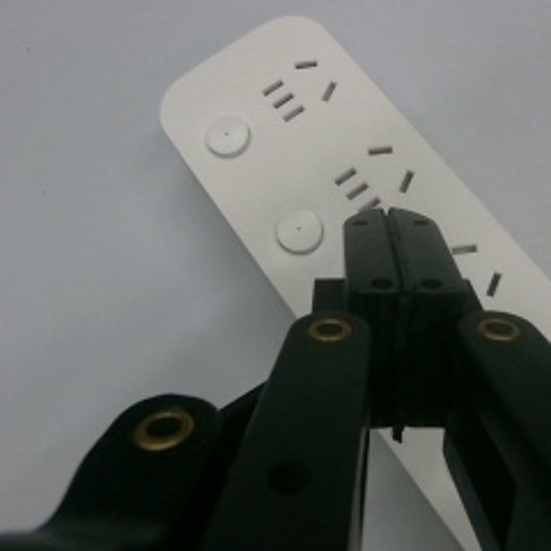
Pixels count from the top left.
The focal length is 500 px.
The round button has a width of 1.3cm.
